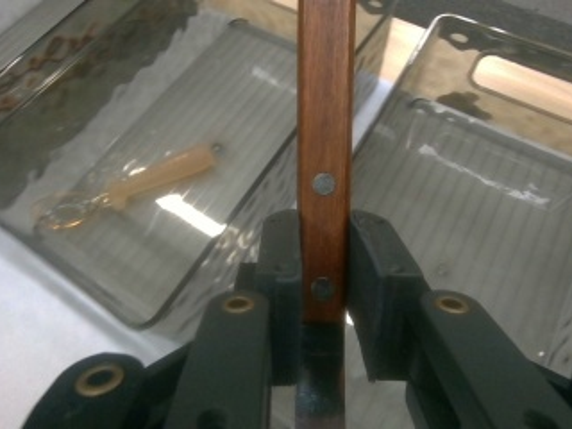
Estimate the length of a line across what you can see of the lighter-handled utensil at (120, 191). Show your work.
Actual size ≈ 13.6 cm
Edge pixels: (34, 220), (215, 159)
Apparent size = √((215 − 34)² + (220 − 159)²) = 191 px
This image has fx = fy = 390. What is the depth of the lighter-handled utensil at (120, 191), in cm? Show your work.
Depth = focal length × actual size ÷ apparent size = 390 × 13.6 ÷ 191 = 27.8 cm
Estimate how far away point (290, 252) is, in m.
0.077
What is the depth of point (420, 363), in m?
0.068
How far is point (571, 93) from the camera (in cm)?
24.6
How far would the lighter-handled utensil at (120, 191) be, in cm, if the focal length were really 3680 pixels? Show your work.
Depth = focal length × actual size ÷ apparent size = 3680 × 13.6 ÷ 191 = 262.0 cm
